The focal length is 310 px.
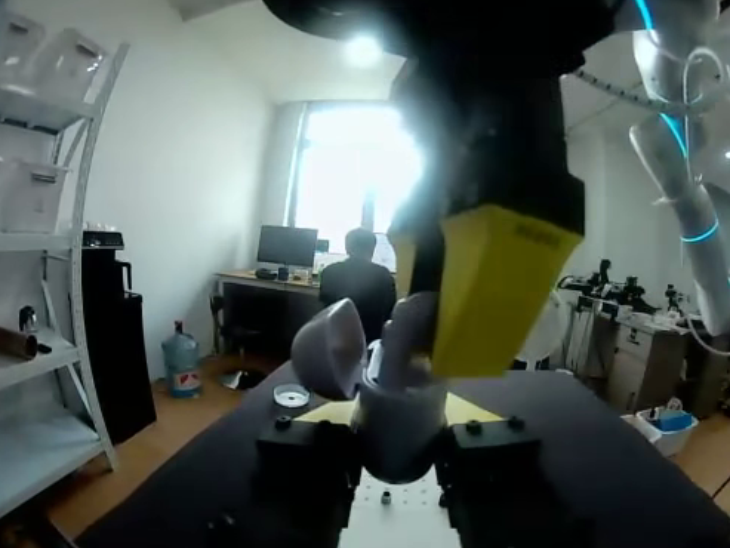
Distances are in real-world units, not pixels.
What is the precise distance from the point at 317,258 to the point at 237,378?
116.7 cm

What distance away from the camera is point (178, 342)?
1627 millimetres

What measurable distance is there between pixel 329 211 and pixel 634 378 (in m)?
2.851

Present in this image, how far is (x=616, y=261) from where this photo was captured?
7.285ft

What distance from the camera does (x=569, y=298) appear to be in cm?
222.4

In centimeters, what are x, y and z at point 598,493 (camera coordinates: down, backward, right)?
(26.1, -21.5, 26.3)

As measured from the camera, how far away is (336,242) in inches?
118.20

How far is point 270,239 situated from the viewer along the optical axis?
107.54 inches

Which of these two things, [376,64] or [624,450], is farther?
[376,64]

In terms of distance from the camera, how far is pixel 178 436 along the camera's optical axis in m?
1.250

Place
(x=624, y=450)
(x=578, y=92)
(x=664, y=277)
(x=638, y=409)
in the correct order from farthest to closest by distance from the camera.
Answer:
1. (x=664, y=277)
2. (x=578, y=92)
3. (x=638, y=409)
4. (x=624, y=450)

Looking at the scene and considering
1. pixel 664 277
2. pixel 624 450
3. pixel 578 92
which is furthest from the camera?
pixel 664 277

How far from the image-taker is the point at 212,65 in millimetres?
1841

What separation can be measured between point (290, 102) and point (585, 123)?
308.0cm

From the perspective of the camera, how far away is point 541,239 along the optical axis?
0.046m

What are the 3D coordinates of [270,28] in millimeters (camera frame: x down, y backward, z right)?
(-1776, -1681, -751)

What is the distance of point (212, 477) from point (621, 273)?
10.575 ft

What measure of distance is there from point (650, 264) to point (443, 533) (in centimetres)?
328.3

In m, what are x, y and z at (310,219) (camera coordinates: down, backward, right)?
(-0.534, -3.042, -0.549)

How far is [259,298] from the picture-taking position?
8.872 feet

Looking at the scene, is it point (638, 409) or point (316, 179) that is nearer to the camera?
point (638, 409)

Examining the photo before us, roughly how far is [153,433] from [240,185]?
2.161 meters

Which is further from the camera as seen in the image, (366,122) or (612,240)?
(366,122)
